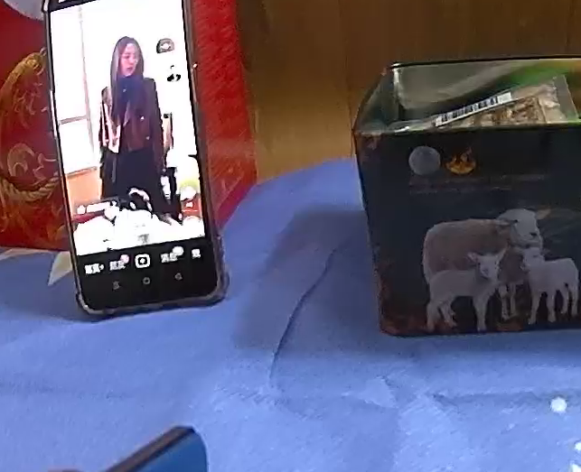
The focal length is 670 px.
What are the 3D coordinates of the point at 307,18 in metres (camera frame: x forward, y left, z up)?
(0.426, -0.007, 0.142)

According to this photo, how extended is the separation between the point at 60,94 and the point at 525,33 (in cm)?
28.1

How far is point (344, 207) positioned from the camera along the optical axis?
1.193ft

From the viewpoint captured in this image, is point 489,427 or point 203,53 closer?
point 489,427

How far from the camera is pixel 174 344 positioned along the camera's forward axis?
0.280 metres

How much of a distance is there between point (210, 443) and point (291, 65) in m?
0.291

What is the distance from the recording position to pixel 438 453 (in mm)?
196

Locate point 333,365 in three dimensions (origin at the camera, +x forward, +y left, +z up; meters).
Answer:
(0.243, -0.015, -0.048)

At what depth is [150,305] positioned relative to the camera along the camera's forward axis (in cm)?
30.9

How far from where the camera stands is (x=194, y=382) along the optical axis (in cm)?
25.1

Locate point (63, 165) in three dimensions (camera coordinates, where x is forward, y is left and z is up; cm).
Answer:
(30.8, 10.9, 3.4)

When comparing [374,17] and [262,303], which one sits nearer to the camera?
[262,303]

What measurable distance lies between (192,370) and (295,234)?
112 mm

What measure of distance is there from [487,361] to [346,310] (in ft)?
0.220

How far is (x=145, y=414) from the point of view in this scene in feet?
0.786

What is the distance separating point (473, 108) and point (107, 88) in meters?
0.169

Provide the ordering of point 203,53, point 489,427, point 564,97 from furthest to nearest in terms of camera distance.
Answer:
point 203,53 → point 564,97 → point 489,427

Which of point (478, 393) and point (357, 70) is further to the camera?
point (357, 70)

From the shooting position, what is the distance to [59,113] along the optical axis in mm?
306

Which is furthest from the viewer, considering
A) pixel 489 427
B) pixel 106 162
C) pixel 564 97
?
pixel 106 162

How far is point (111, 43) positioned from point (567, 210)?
0.701 ft

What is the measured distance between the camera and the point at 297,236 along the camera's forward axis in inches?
13.54

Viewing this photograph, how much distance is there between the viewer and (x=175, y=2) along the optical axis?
295 mm
